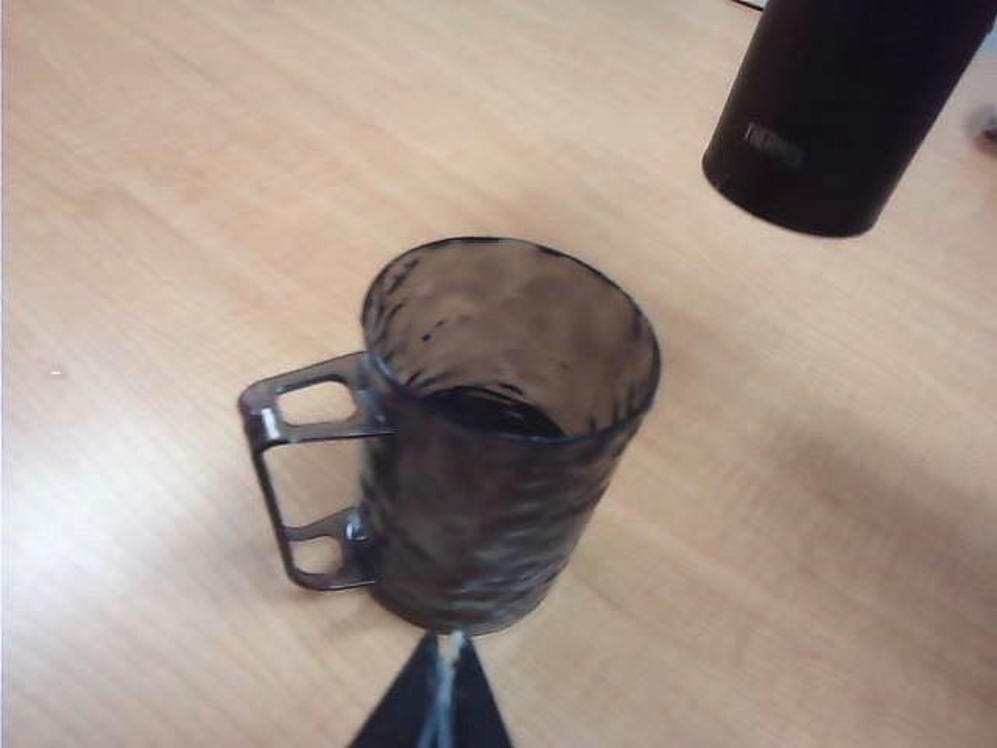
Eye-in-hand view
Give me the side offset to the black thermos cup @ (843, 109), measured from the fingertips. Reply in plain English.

The side offset from the fingertips to the black thermos cup @ (843, 109) works out to 10.2 cm to the right.

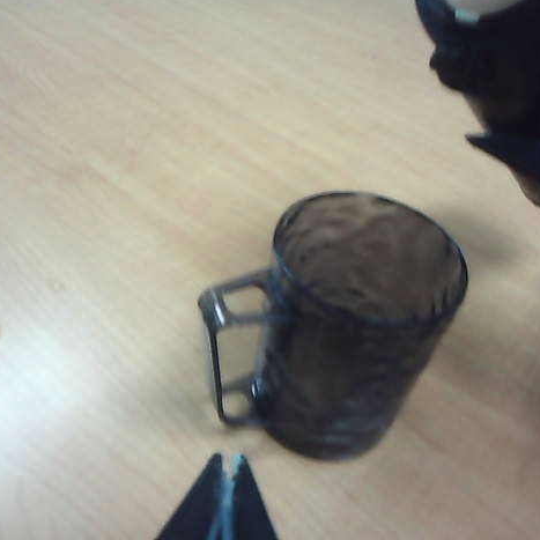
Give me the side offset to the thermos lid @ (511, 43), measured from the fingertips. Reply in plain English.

The side offset from the fingertips to the thermos lid @ (511, 43) works out to 8.1 cm to the right.

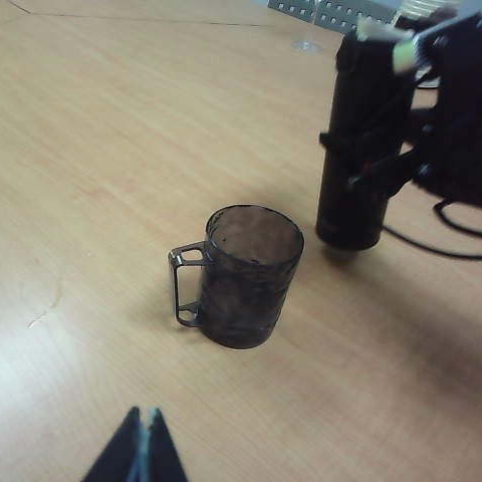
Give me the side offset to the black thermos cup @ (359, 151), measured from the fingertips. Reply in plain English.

The side offset from the fingertips to the black thermos cup @ (359, 151) works out to 14.6 cm to the right.

